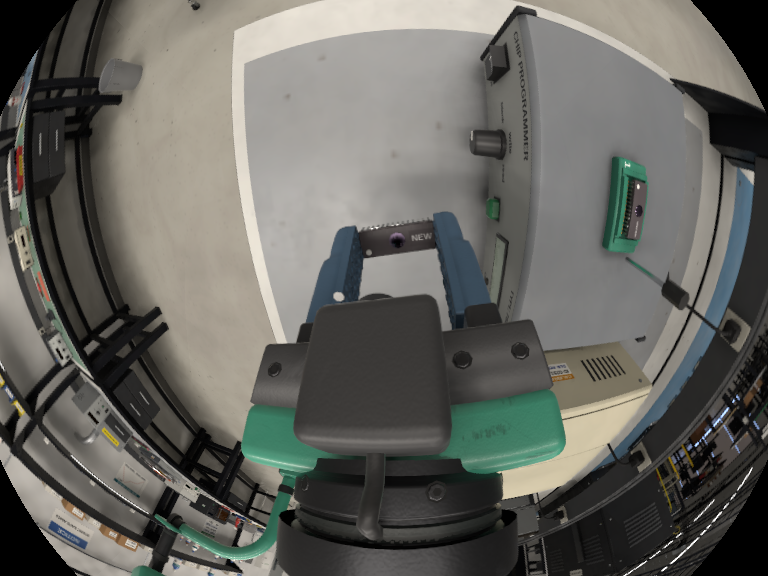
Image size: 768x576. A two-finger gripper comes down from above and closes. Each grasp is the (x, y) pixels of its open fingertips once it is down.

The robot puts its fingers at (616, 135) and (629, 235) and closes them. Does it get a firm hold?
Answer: No

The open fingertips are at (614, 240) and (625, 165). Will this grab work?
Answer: No

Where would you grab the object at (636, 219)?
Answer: [[592, 198], [652, 179]]

